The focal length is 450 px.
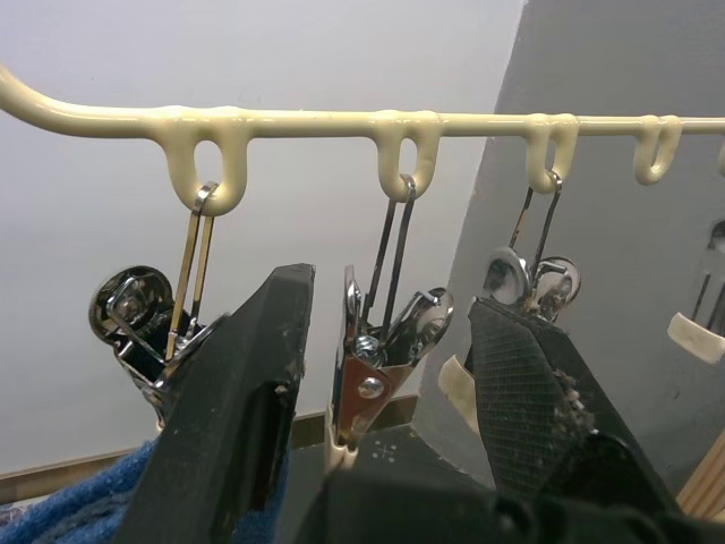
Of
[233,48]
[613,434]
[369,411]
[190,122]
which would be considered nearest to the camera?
[613,434]

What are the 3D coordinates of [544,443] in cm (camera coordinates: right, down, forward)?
(2.9, 2.6, 6.8)

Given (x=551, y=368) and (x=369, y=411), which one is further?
(x=369, y=411)

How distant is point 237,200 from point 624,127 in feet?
0.492

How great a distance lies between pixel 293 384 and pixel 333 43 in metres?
0.741

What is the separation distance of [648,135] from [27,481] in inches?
38.92

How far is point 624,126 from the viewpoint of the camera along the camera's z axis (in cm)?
17.0

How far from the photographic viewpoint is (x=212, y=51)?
63.0 cm

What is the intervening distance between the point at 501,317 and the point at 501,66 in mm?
925

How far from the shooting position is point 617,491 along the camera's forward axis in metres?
0.060

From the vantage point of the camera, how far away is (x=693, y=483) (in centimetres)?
47.7

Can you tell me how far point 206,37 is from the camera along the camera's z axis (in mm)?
620

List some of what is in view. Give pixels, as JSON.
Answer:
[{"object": "metal clip", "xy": [378, 375]}]

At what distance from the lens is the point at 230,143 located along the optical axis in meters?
0.110

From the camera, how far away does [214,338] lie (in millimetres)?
75

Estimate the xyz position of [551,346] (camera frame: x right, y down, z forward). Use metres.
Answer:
(0.033, 0.013, 0.076)

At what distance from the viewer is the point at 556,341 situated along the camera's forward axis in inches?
3.06

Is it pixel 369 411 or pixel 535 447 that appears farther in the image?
pixel 369 411
